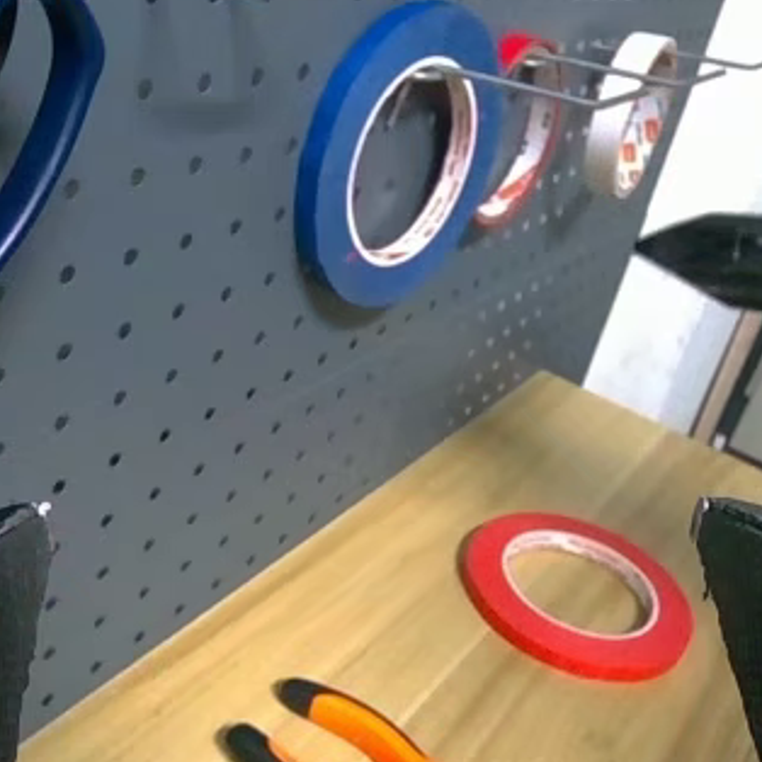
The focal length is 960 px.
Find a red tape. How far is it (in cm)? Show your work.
Position in the image: (641, 654)
Edges: (464, 551), (687, 640)
Apparent size = √((687 - 464)² + (640 - 551)²) = 240 px
Actual size ≈ 11.2 cm
Distance = focal length × actual size / apparent size = 960 × 11.2 / 240 = 44.8 cm
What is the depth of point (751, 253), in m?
0.367
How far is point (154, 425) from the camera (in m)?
0.353
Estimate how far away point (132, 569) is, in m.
0.371
